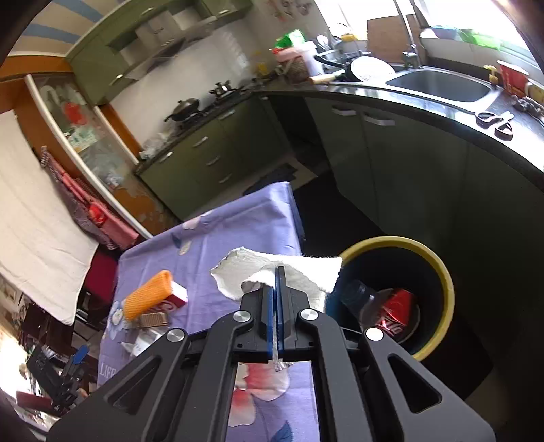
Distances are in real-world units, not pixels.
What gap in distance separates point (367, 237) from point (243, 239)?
84.0cm

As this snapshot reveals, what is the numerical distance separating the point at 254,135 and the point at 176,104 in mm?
965

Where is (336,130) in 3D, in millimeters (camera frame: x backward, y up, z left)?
(-822, 416, -293)

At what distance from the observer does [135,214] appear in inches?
53.59

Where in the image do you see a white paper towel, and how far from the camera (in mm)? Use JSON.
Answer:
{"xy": [300, 268], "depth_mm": 124}

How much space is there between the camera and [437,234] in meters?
0.542

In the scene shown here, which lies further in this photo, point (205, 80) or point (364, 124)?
point (205, 80)

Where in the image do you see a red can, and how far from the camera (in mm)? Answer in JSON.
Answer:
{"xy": [396, 315], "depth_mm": 328}

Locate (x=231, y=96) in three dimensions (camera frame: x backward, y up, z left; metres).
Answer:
(-1.687, 1.211, 0.359)

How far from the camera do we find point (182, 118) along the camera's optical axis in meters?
1.697

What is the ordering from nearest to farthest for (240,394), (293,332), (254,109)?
(293,332)
(240,394)
(254,109)

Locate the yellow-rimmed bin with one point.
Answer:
(445,288)

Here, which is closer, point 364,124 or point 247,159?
point 364,124

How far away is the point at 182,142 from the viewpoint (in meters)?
1.609

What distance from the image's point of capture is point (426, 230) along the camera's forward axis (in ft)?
1.950

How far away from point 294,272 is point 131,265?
71.1 centimetres

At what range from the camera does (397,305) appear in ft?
1.112

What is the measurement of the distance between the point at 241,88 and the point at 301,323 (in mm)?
2167

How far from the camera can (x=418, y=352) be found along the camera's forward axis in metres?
0.198

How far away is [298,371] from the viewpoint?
23.0cm
